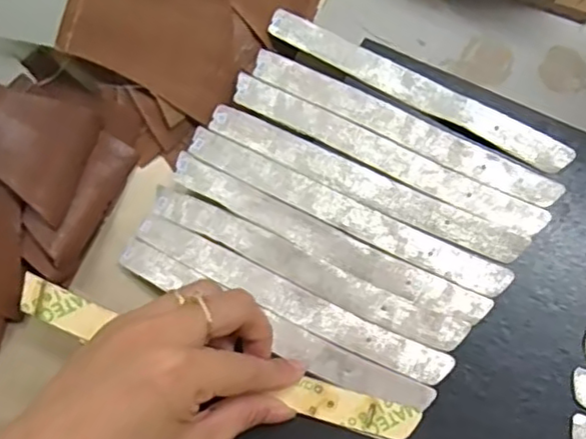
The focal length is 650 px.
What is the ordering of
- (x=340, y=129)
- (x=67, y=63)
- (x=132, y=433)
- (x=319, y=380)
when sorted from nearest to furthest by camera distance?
1. (x=132, y=433)
2. (x=319, y=380)
3. (x=340, y=129)
4. (x=67, y=63)

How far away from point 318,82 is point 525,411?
216 millimetres

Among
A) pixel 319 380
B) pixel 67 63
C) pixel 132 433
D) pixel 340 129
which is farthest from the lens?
pixel 67 63

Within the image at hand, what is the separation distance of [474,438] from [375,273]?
10.0cm

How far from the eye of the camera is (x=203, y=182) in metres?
0.37

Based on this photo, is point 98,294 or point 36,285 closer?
point 36,285

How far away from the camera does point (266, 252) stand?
0.35m

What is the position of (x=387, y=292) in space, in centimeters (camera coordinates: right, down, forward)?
(5.1, 3.9, 34.3)

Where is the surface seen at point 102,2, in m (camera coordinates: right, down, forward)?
(-0.104, -0.121, 0.376)

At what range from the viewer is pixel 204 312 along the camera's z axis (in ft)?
0.96

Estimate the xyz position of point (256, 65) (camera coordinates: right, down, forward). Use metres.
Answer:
(-0.021, -0.092, 0.394)

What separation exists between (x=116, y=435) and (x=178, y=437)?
26 mm

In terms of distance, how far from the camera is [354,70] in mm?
377

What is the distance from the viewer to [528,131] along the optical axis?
35.3 cm

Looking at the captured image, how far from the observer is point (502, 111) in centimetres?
35.9

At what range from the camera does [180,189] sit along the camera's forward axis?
1.287 feet

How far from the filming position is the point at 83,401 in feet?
0.89

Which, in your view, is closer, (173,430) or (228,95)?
(173,430)

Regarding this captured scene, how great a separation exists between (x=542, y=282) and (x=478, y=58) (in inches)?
5.83

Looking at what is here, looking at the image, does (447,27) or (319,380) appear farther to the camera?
(447,27)

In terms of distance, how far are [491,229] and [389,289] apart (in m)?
0.07

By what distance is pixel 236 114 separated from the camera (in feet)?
1.26

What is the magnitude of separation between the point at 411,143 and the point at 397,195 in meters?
0.03
